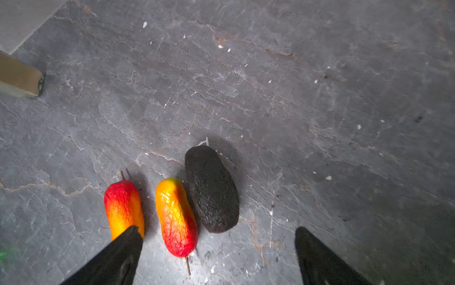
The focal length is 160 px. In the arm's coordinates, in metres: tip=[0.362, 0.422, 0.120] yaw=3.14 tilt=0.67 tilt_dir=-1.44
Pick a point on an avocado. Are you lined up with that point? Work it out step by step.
Avocado: pixel (214, 195)
Spot straight below the gripper: (226, 209)
Gap right in the image ≈ -0.012 m
Gap up in the image ≈ 0.013 m
Image right, in the arm's axes = (cos(yaw), sin(yaw)) = (cos(3.14), sin(3.14)) = (-1.000, 0.002)
Image up, in the arm's axes = (-sin(yaw), cos(yaw)) = (-0.002, -1.000)
Move = gap right × image right + gap up × image up = -0.012 × (-1.000, 0.002) + 0.013 × (-0.002, -1.000) = (0.012, -0.013) m
Target = tip + move = (0.362, 0.422) + (0.012, -0.013) = (0.374, 0.409) m
Length of the move = √(0.012² + (-0.013)²) = 0.018 m
Lined up (within 0.02 m)? 0.018 < 0.02, so yes
